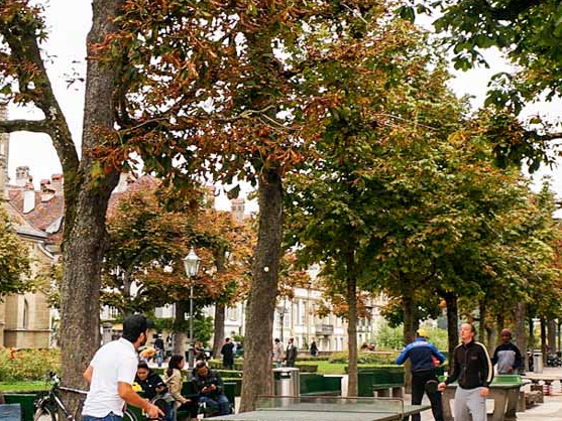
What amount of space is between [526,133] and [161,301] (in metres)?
43.4

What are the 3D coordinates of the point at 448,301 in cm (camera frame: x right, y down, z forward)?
(534, 291, 3293)

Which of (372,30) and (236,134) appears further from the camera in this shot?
(372,30)

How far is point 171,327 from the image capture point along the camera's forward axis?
201 ft

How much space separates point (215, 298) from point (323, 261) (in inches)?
1200

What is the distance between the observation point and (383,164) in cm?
2275

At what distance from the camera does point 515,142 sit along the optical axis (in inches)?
645

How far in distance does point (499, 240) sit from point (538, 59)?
670 inches

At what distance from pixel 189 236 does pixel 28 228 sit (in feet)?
86.3

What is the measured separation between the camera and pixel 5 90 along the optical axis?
16975 mm

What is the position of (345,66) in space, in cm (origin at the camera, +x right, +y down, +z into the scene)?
(112, -249, 1806)

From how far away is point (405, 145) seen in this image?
2127cm

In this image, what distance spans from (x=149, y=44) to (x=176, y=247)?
41.1 meters

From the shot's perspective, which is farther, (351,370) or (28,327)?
(28,327)

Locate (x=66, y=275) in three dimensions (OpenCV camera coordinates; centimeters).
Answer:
(-327, 99, 1615)

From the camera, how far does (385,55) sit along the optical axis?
19941 millimetres

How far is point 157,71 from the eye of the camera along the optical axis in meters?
15.4

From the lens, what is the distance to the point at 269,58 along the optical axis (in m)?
19.4

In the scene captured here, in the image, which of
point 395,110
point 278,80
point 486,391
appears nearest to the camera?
point 486,391

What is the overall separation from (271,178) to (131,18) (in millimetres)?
5517

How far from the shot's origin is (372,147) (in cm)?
2486

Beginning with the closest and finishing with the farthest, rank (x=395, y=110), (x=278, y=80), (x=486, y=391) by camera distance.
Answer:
(x=486, y=391), (x=278, y=80), (x=395, y=110)
